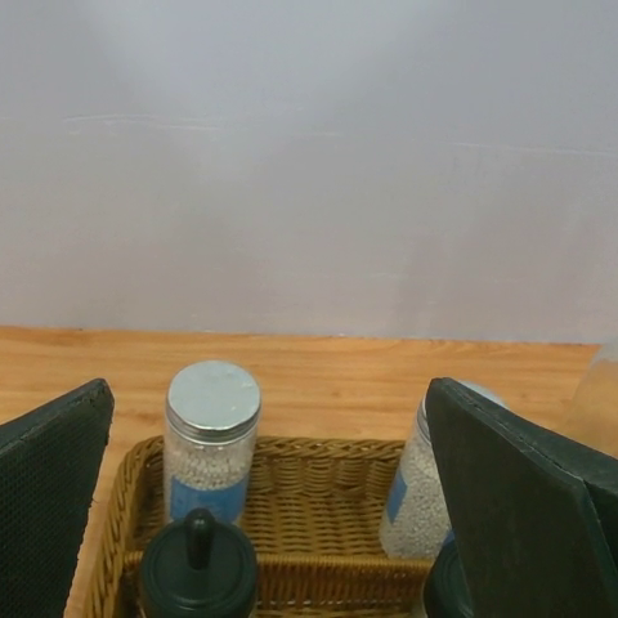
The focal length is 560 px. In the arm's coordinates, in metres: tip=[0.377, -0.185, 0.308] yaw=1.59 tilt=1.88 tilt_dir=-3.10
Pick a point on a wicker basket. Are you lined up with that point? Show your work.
Wicker basket: pixel (321, 479)
Spot straight below the gripper: below the image
Gap right in the image ≈ 0.056 m
Gap up in the image ≈ 0.195 m
Image right, in the arm's axes = (cos(yaw), sin(yaw)) = (cos(1.59), sin(1.59)) = (-0.019, 1.000)
Image up, in the arm's axes = (-sin(yaw), cos(yaw)) = (-1.000, -0.019)
Move = gap right × image right + gap up × image up = 0.056 × (-0.019, 1.000) + 0.195 × (-1.000, -0.019) = (-0.196, 0.052) m
Target = tip + move = (0.377, -0.185) + (-0.196, 0.052) = (0.181, -0.133) m
Distance to move = √((-0.196)² + 0.052²) = 0.203 m
Lined up (within 0.02 m)? 0.203 ≥ 0.02, so no
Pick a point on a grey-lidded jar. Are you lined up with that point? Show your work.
Grey-lidded jar: pixel (215, 398)
Spot straight below the gripper: below the image
Gap right in the image ≈ -0.026 m
Gap up in the image ≈ 0.138 m
Image right, in the arm's axes = (cos(yaw), sin(yaw)) = (cos(1.59), sin(1.59)) = (-0.019, 1.000)
Image up, in the arm's axes = (-sin(yaw), cos(yaw)) = (-1.000, -0.019)
Move = gap right × image right + gap up × image up = -0.026 × (-0.019, 1.000) + 0.138 × (-1.000, -0.019) = (-0.138, -0.029) m
Target = tip + move = (0.377, -0.185) + (-0.138, -0.029) = (0.239, -0.214) m
Distance to move = √((-0.138)² + (-0.029)²) = 0.141 m
Lined up (within 0.02 m)? 0.141 ≥ 0.02, so no
